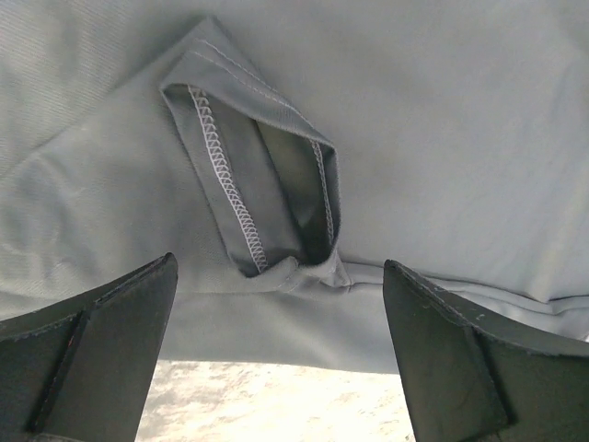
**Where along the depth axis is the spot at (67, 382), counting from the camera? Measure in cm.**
The spot at (67, 382) sits about 7.8 cm away.

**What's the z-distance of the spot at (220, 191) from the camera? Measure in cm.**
Around 17.3 cm.

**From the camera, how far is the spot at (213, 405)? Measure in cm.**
That's 25.7 cm.

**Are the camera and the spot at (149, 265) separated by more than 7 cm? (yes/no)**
yes

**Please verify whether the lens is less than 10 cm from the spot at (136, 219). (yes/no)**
no

